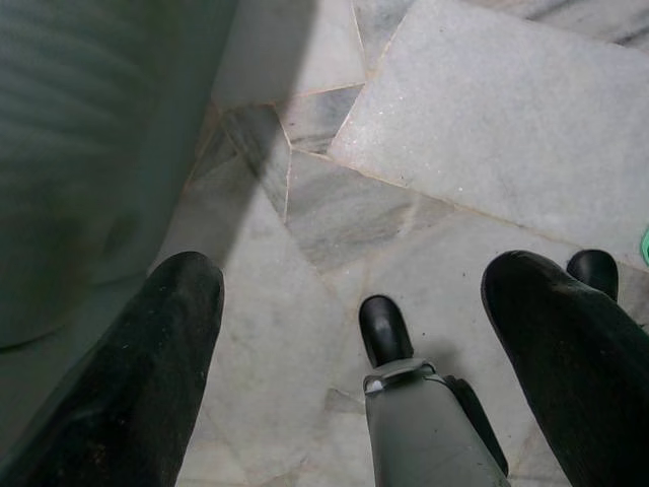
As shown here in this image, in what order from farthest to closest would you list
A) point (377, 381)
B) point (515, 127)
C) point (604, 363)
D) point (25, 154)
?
point (515, 127)
point (377, 381)
point (25, 154)
point (604, 363)

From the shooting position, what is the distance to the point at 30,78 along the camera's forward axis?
29.2 centimetres

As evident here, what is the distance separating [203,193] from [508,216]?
1.620ft

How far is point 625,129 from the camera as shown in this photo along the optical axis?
0.608 m

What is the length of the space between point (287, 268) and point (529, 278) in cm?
60.0

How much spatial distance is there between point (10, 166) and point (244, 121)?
1.364ft

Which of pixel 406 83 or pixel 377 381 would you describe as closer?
pixel 377 381

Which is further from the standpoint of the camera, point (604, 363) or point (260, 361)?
point (260, 361)

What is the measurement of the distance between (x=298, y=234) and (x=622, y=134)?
1.682 ft

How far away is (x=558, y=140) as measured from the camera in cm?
62.0

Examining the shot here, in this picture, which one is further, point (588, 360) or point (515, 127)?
point (515, 127)

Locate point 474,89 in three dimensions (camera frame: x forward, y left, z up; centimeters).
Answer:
(63.0, -22.4, 23.8)

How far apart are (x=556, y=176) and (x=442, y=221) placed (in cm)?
18.3

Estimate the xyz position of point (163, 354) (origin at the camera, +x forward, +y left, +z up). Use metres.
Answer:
(0.067, 0.027, -0.018)

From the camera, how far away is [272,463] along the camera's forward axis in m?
0.692

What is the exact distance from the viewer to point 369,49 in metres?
0.646

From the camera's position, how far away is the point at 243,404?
27.35 inches

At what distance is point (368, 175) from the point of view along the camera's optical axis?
65.5 centimetres

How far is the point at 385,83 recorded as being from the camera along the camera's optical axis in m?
0.646

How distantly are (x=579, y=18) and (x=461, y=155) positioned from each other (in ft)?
0.858

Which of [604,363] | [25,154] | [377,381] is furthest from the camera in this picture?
[377,381]

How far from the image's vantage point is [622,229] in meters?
0.616

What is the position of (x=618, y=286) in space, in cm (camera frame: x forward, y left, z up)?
(62.1, -44.0, -6.4)
